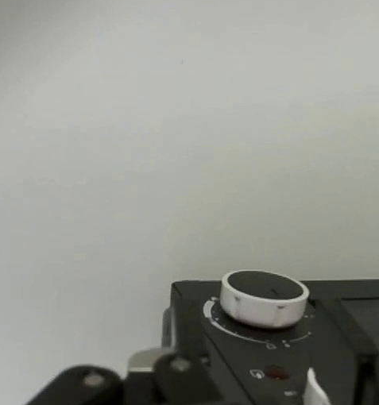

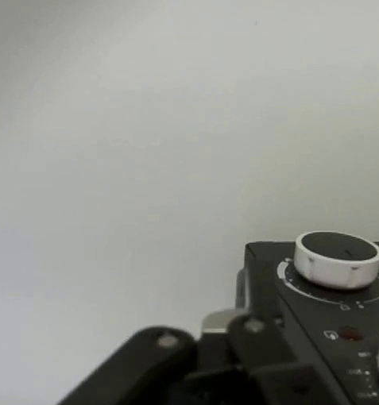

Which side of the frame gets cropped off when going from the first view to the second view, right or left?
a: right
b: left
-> a
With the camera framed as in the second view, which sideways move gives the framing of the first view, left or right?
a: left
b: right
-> b
